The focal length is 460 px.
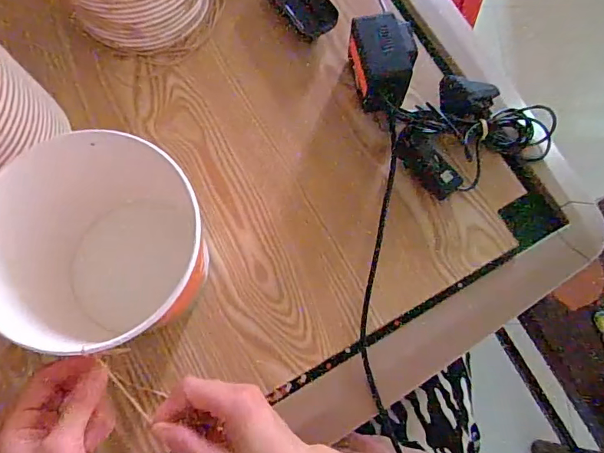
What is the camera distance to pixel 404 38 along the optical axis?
0.458 m

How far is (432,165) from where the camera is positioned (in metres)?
0.473

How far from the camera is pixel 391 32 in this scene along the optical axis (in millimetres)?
460

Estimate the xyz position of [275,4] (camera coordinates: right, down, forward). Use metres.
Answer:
(-0.031, -0.263, 0.542)

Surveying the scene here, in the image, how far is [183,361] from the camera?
0.448 metres

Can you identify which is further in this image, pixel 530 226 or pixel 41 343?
pixel 530 226

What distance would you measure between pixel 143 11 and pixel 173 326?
0.320 metres

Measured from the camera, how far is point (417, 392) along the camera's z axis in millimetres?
590

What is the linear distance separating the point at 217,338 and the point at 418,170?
263 mm

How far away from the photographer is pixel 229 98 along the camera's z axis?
0.522 m

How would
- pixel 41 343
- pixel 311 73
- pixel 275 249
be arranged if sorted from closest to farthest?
pixel 41 343
pixel 275 249
pixel 311 73

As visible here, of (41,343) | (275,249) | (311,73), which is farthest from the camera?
(311,73)

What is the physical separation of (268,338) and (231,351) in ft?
0.124

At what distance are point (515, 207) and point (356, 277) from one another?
0.651 ft

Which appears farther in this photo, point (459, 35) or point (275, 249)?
point (459, 35)

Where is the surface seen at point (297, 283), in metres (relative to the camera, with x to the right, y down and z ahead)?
(-0.004, 0.058, 0.468)

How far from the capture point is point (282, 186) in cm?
49.5

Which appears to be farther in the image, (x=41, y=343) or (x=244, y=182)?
(x=244, y=182)

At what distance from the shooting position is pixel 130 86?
1.692ft

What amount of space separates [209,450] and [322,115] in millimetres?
347

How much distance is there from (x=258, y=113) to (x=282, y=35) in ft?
0.340

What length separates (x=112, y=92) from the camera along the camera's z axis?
1.679 feet

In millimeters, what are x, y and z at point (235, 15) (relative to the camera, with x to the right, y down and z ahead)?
(-78, -249, 543)
